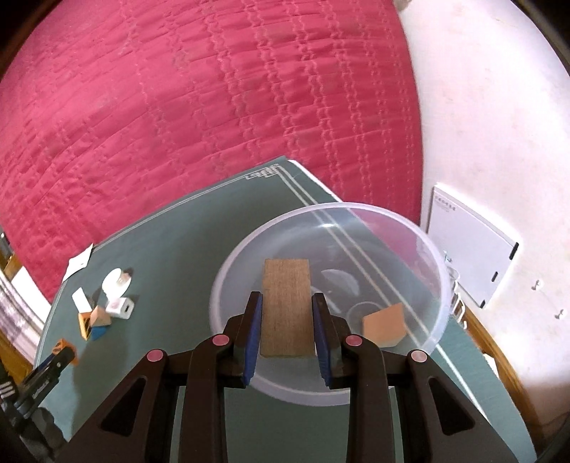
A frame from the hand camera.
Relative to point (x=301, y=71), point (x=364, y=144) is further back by 15 cm.
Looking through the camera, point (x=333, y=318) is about 9 cm away.
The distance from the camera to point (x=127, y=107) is 36 cm.
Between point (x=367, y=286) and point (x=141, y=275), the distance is 35 cm.
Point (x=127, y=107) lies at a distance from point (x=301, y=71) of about 45 cm.
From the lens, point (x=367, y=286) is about 21 cm away.
